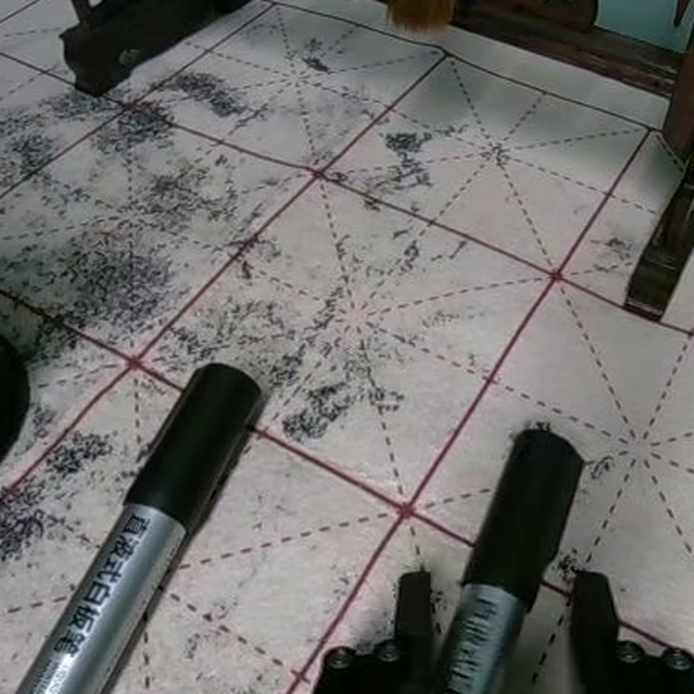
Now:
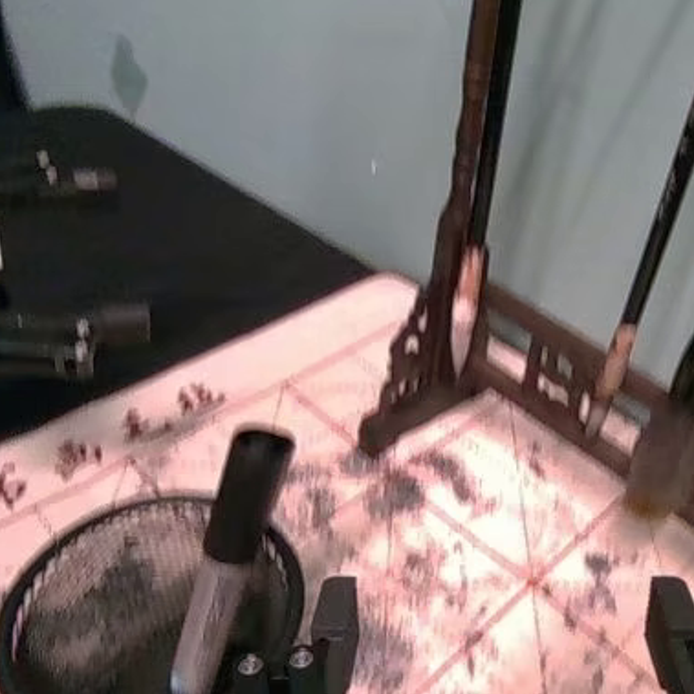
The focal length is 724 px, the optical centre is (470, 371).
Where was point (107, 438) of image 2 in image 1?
out of view
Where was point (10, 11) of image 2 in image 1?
out of view
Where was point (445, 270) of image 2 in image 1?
out of view
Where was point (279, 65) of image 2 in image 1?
out of view
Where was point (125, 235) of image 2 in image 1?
out of view
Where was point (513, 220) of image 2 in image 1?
out of view
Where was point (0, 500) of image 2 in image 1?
out of view
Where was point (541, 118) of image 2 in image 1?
out of view
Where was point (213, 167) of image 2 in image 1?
out of view
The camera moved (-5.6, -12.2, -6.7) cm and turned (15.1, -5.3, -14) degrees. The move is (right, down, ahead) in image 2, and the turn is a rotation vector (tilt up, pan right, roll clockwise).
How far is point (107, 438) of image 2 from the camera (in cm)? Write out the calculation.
Match in image 1: out of view, so can't triangulate
Estimated depth ≈ 42.5 cm
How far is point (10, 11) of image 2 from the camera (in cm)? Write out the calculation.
Match in image 1: out of view, so can't triangulate
Estimated depth ≈ 81.6 cm
